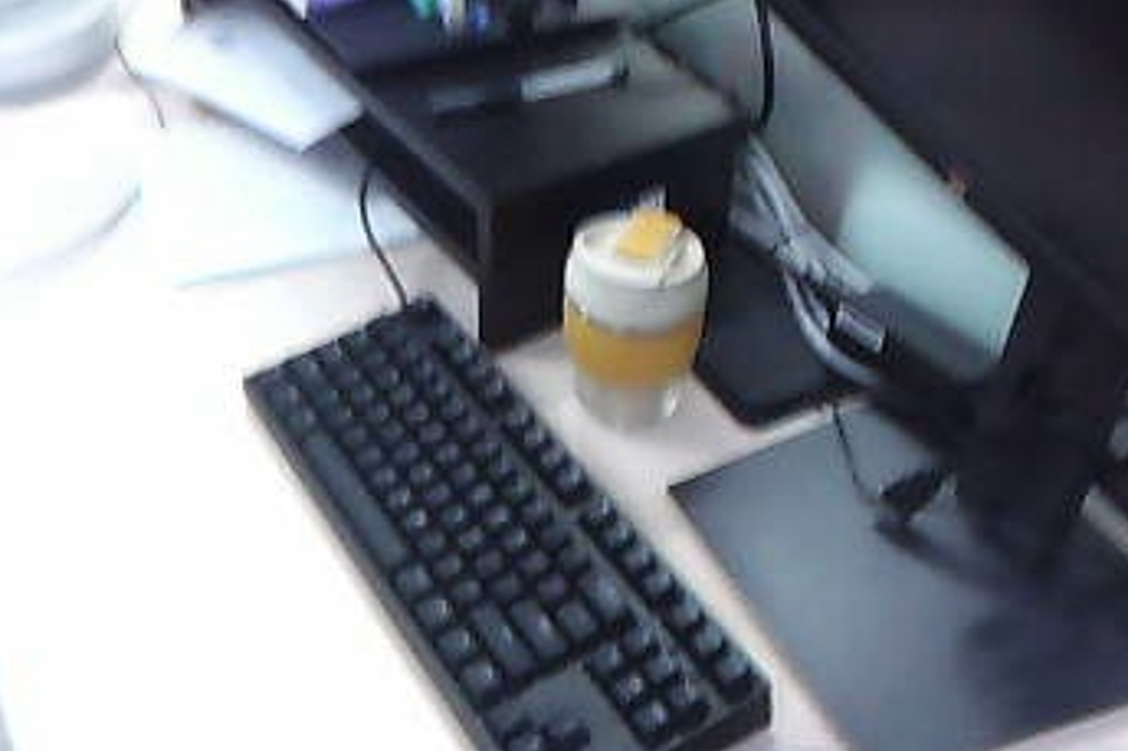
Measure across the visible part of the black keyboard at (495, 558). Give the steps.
Physical size ~ 13.2 cm
Edge pixels: (398, 624), (597, 491)
Apparent size = sqrt((597 - 398)**2 + (624 - 491)**2) = 239 px
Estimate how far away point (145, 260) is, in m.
1.05
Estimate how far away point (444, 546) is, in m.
0.80
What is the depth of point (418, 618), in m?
0.77
